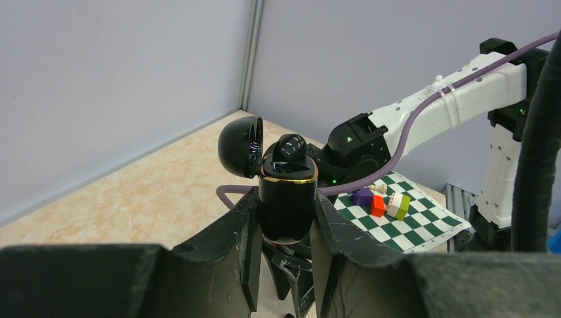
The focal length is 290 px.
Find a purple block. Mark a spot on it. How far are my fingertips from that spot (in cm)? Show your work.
Where the fingertips would meet: at (285, 196), depth ≈ 14.9 cm
Purple block: at (361, 197), depth ≈ 67.7 cm
Ahead = object depth − fingertip depth = 67.7 − 14.9 = 52.8 cm
Right of the fingertips ≈ 18.1 cm
Down from the fingertips ≈ 7.1 cm
Total distance = √(ahead² + right² + down²) = √(52.8² + 18.1² + 7.1²) = 56.3 cm
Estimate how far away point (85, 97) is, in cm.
52.9
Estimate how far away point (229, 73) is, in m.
0.921
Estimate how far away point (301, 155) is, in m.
0.107
